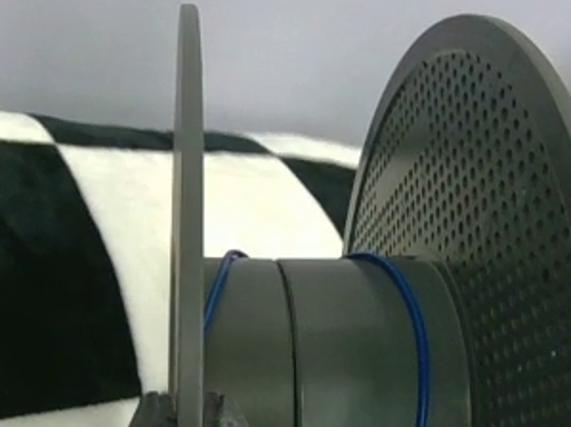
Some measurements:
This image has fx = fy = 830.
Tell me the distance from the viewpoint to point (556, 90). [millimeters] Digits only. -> 154
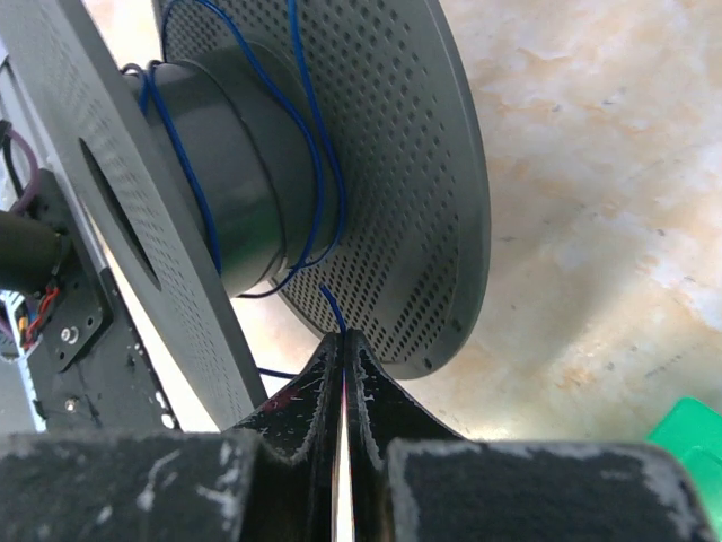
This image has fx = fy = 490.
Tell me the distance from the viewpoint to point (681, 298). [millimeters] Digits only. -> 199
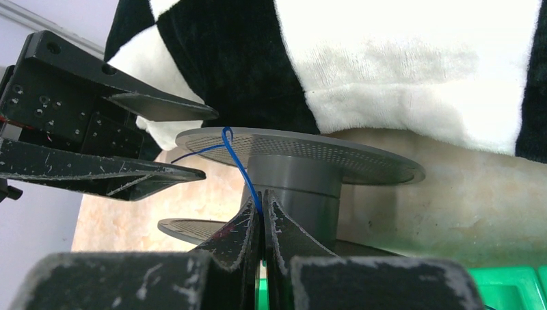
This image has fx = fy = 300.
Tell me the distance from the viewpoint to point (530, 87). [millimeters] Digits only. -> 163
